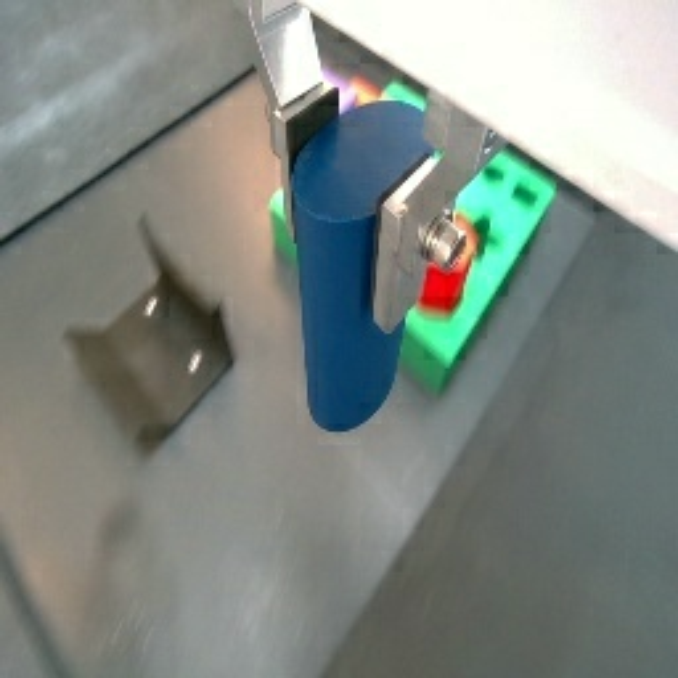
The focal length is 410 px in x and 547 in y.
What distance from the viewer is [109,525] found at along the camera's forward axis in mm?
353

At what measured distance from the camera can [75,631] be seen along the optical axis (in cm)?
31.9

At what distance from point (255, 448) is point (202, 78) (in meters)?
0.435

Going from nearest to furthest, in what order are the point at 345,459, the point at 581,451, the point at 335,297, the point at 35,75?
the point at 335,297, the point at 581,451, the point at 345,459, the point at 35,75

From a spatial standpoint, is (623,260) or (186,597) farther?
(623,260)

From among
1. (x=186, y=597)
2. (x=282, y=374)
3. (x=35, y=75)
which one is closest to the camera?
(x=186, y=597)

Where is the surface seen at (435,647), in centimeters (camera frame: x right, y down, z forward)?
(6.7, 15.0, 26.5)

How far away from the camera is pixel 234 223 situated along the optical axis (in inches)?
19.82

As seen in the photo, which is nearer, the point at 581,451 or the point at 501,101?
the point at 501,101

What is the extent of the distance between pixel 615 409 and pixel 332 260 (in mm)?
279

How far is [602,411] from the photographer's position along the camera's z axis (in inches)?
12.20

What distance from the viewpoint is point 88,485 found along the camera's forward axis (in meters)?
0.367

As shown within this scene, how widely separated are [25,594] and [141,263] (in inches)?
10.45

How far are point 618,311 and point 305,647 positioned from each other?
0.349 metres

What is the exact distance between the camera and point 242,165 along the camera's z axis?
547mm

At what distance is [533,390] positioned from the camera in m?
0.374

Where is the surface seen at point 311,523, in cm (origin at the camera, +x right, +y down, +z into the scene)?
(-1.7, 12.0, 35.7)

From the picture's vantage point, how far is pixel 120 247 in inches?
19.13

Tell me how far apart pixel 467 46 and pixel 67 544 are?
406 millimetres

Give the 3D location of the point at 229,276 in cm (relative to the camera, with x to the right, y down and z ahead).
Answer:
(-11.6, -5.3, 46.9)

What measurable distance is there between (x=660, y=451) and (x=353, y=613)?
231 mm

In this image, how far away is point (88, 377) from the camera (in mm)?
413

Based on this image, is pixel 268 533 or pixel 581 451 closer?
pixel 581 451
